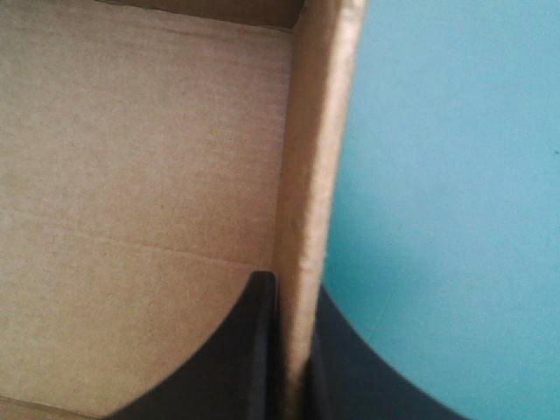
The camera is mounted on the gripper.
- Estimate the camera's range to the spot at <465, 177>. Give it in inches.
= 6.8
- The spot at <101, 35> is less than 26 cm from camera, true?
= Yes
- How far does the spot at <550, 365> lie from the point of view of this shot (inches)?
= 6.8
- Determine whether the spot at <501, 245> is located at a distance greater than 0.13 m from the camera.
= Yes
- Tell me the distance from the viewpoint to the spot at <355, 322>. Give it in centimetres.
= 18.0
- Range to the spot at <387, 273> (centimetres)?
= 17.8
